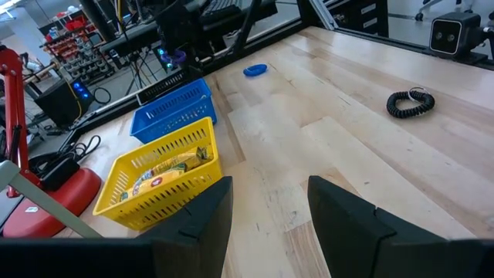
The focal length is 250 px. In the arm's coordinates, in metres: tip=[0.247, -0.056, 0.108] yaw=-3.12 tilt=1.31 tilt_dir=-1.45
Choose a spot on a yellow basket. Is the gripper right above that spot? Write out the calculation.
Yellow basket: at (141, 211)
Where the gripper would land: below the image
Gap right in the image ~ -0.181 m
Gap up in the image ~ 0.108 m
Image right, in the arm's axes = (cos(yaw), sin(yaw)) = (cos(-3.12), sin(-3.12)) = (-1.000, -0.022)
Image up, in the arm's axes = (-sin(yaw), cos(yaw)) = (0.022, -1.000)
Move = gap right * image right + gap up * image up = -0.181 * (-1.000, -0.022) + 0.108 * (0.022, -1.000) = (0.183, -0.104) m
Target = tip + move = (0.247, -0.056) + (0.183, -0.104) = (0.430, -0.160) m
Length of the move = sqrt(0.183**2 + (-0.104)**2) = 0.210 m
Lined up (within 0.02 m)? 0.210 >= 0.02, so no
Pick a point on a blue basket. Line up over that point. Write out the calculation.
Blue basket: at (175, 115)
Where the gripper would land: below the image
Gap right in the image ~ -0.171 m
Gap up in the image ~ 0.285 m
Image right, in the arm's axes = (cos(yaw), sin(yaw)) = (cos(-3.12), sin(-3.12)) = (-1.000, -0.022)
Image up, in the arm's axes = (-sin(yaw), cos(yaw)) = (0.022, -1.000)
Move = gap right * image right + gap up * image up = -0.171 * (-1.000, -0.022) + 0.285 * (0.022, -1.000) = (0.177, -0.281) m
Target = tip + move = (0.247, -0.056) + (0.177, -0.281) = (0.424, -0.337) m
Length of the move = sqrt(0.177**2 + (-0.281)**2) = 0.332 m
Lined up before moving (within 0.02 m)? 0.332 >= 0.02, so no
